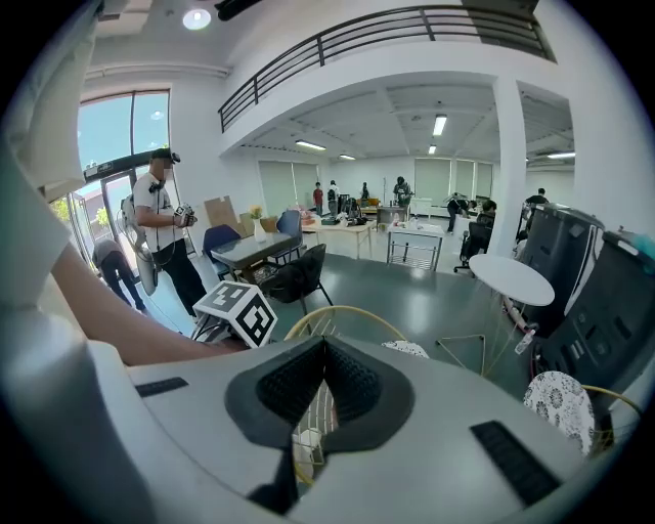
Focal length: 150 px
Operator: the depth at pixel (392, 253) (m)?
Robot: ~2.4 metres
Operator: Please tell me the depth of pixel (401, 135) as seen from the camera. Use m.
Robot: ~3.3 metres
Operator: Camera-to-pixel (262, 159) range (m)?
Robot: ~4.1 metres
